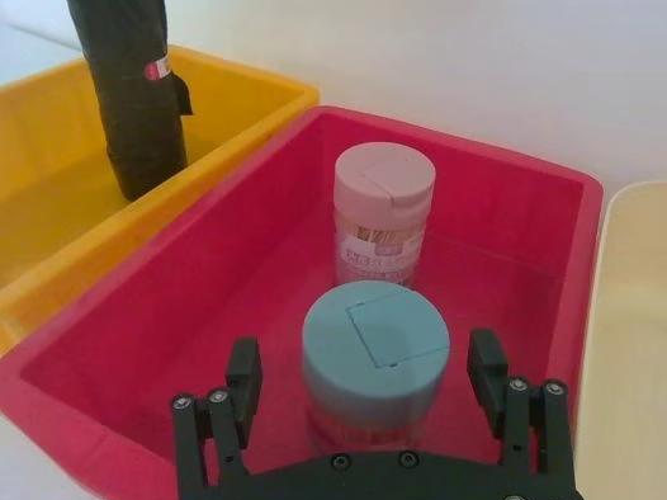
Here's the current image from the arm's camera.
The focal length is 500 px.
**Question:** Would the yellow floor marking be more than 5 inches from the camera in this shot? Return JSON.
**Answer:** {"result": null}

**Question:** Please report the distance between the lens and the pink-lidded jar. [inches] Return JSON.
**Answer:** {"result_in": 9.1}

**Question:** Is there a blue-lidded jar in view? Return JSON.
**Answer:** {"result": true}

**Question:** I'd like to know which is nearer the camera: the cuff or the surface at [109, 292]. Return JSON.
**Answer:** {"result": null}

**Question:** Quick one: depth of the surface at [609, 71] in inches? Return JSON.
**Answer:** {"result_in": 11.7}

